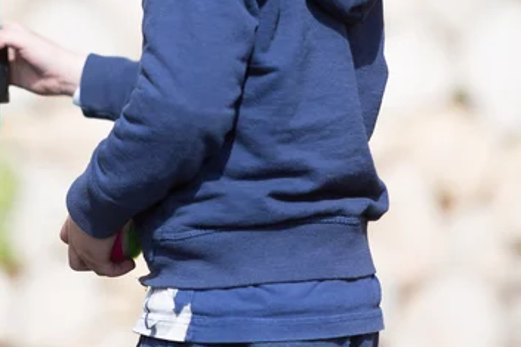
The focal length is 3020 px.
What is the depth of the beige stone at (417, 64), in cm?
883.6
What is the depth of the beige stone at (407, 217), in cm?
797.7
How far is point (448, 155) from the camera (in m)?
8.437
